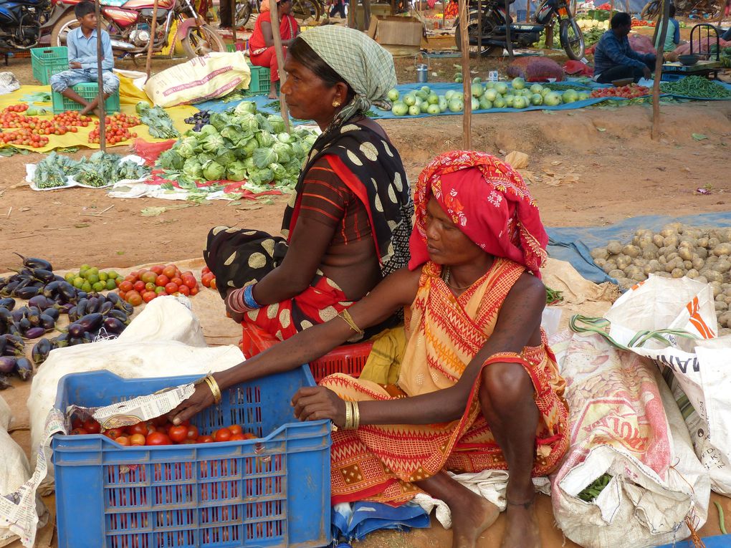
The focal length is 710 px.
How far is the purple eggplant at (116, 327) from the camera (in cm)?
337.7
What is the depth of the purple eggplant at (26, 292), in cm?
375.6
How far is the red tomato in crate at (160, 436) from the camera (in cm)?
210.5
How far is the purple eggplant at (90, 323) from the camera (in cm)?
334.0
